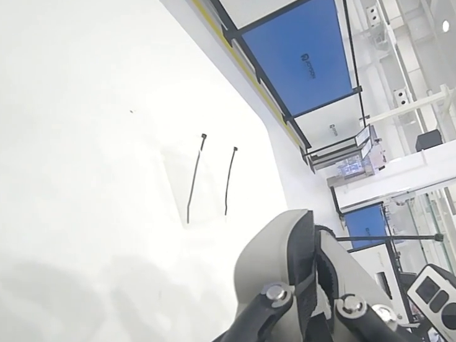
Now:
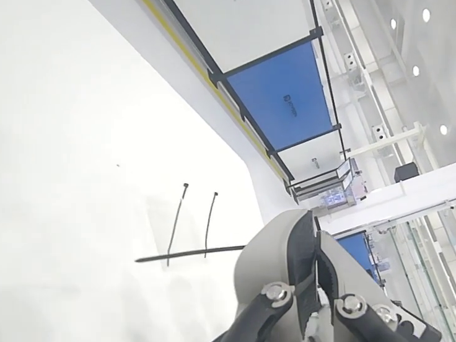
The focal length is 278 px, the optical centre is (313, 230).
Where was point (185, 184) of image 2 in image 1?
[203, 135]
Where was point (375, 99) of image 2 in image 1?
[399, 59]
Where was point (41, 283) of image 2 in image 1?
[51, 234]
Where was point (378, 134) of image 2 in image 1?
[400, 98]
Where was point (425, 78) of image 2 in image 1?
[455, 34]
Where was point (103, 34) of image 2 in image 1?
out of view
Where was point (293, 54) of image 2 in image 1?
[313, 6]
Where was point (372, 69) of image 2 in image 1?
[397, 24]
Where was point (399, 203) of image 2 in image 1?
[420, 174]
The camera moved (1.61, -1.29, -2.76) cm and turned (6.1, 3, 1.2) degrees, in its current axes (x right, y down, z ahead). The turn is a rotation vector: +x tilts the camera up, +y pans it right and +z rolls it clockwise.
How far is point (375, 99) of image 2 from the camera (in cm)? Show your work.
In image 1: (399, 59)
Lens distortion: small
With the camera's turn undone = (399, 59) rotated by (-6.1, -3, -1.2) degrees = (376, 98)
Shift in x = 376 - 375 = 1 px, too small to triangulate
Depth ≈ 503.4 cm
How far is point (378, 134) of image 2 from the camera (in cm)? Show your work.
In image 1: (400, 98)
Lens distortion: small
With the camera's turn undone = (400, 98) rotated by (-6.1, -3, -1.2) degrees = (379, 133)
Shift in x = 379 - 378 = 1 px, too small to triangulate
Depth ≈ 485.7 cm
